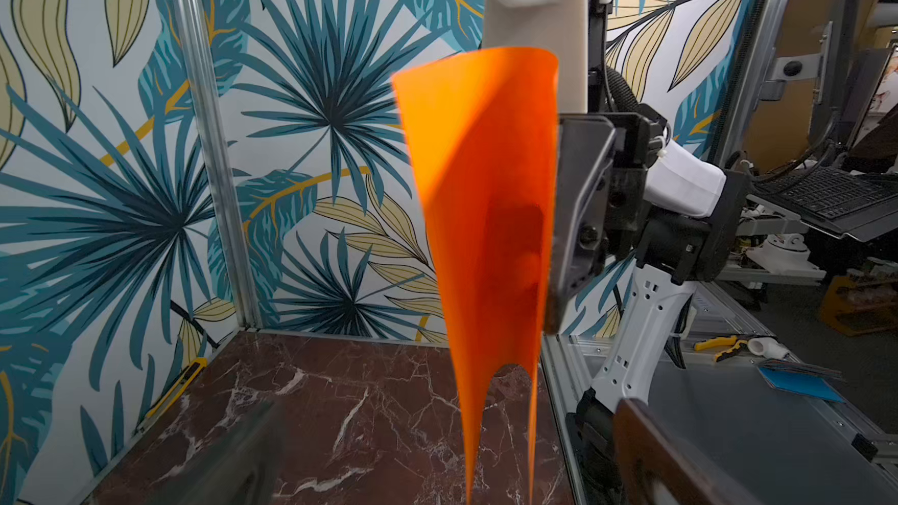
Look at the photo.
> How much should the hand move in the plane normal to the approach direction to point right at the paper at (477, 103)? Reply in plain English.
Aligning the claw with the paper at (477, 103) in the gripper frame takes 0.7 centimeters right and 7.4 centimeters up.
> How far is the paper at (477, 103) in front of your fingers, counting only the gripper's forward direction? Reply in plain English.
For the fingertips to be even with the paper at (477, 103), the arm must advance 2.1 centimeters.
